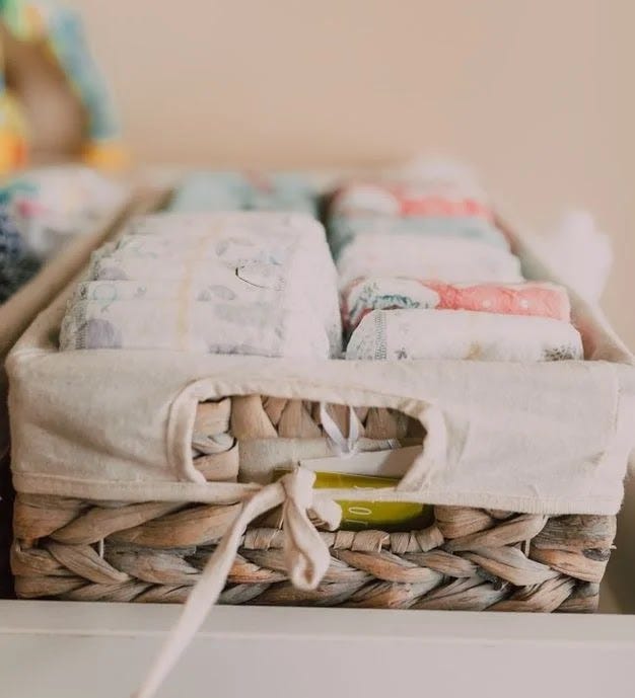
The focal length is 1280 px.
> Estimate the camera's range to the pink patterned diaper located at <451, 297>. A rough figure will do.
586 millimeters.
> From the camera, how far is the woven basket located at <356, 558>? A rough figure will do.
532 millimeters.
